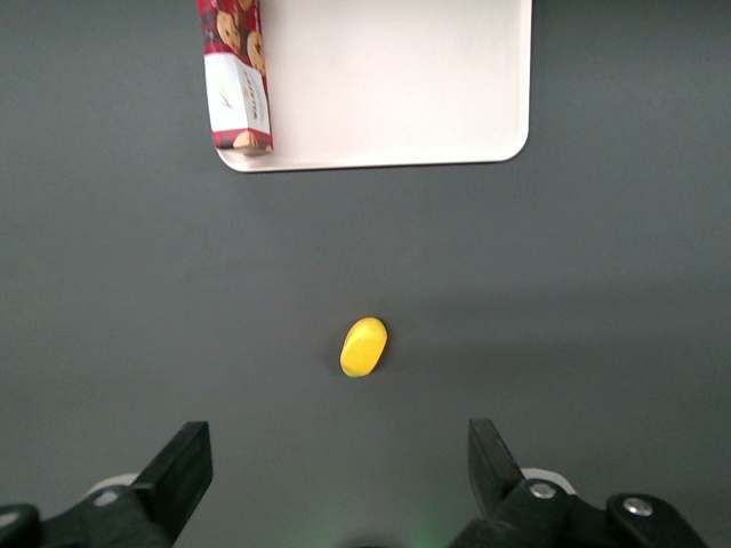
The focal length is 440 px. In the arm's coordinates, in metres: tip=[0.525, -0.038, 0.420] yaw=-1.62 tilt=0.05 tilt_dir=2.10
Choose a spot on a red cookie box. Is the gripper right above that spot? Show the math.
Red cookie box: pixel (237, 90)
Where the gripper would land: (371, 258)
Offset right in the picture ≈ -0.138 m
Offset up in the picture ≈ 0.189 m
Picture right, in the arm's axes = (cos(yaw), sin(yaw)) = (cos(-1.62), sin(-1.62)) = (-0.049, -0.999)
Picture up, in the arm's axes = (-sin(yaw), cos(yaw)) = (0.999, -0.049)
Move = offset right × picture right + offset up × picture up = -0.138 × (-0.049, -0.999) + 0.189 × (0.999, -0.049) = (0.196, 0.129) m
Target = tip + move = (0.525, -0.038) + (0.196, 0.129) = (0.721, 0.091) m
Length of the move = √(0.196² + 0.129²) = 0.235 m
Lined up (within 0.02 m)? 0.235 ≥ 0.02, so no
